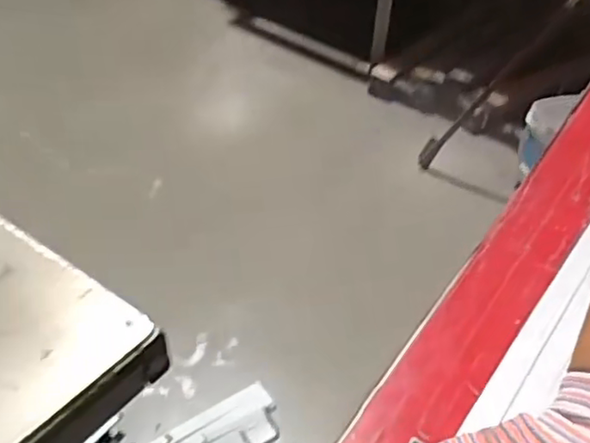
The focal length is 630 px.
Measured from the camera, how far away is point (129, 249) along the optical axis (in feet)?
7.199

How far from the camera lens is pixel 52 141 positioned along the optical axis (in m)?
2.063

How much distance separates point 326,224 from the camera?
2440 mm

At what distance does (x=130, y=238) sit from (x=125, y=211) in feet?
0.337

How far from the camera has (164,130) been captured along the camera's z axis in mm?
2217

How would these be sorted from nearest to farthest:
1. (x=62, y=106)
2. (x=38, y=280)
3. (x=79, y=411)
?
(x=79, y=411), (x=38, y=280), (x=62, y=106)

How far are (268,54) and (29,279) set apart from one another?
2102 millimetres

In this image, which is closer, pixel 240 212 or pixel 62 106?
pixel 62 106

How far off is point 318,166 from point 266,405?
1.206 metres

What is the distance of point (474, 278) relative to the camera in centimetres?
55.7

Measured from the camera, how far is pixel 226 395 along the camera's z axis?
55.14 inches

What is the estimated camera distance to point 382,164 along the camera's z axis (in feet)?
7.974

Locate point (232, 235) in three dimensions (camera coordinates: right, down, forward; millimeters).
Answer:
(-231, 52, 2332)

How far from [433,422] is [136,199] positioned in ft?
5.983

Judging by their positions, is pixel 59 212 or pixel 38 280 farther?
pixel 59 212

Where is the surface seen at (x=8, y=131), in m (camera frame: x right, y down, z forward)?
(-0.904, -0.283, 2.021)

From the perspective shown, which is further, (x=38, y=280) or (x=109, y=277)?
(x=109, y=277)

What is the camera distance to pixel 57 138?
207.5cm

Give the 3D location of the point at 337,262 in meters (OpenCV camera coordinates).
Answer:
(0.169, 0.164, 2.473)

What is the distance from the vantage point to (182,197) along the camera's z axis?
87.14 inches

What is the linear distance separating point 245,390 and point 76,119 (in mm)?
1174

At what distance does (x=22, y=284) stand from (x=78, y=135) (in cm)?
171.7

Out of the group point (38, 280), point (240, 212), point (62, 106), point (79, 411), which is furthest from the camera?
point (240, 212)
